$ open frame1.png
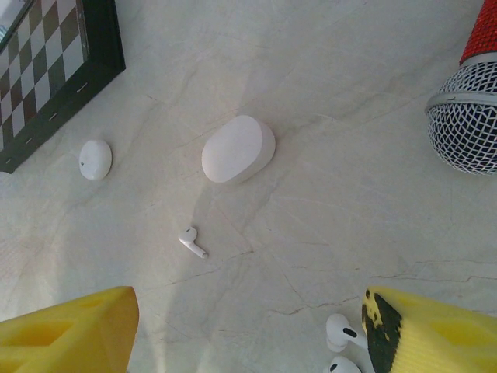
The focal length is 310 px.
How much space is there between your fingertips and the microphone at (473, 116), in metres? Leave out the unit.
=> 0.119
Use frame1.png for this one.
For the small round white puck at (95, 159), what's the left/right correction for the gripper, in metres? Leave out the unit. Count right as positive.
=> -0.172
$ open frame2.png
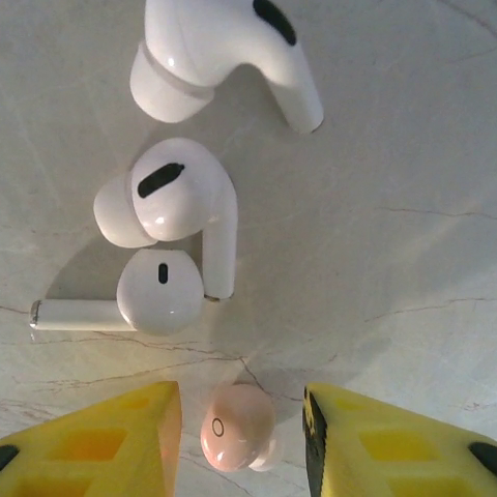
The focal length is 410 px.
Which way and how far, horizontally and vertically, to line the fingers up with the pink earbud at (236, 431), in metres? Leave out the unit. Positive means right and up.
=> (-0.001, -0.007)
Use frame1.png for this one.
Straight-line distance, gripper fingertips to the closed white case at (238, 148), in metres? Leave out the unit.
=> 0.142
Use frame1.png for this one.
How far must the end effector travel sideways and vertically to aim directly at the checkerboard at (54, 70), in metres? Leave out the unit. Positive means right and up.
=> (-0.237, +0.038)
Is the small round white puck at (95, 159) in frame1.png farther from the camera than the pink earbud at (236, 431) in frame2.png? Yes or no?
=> Yes
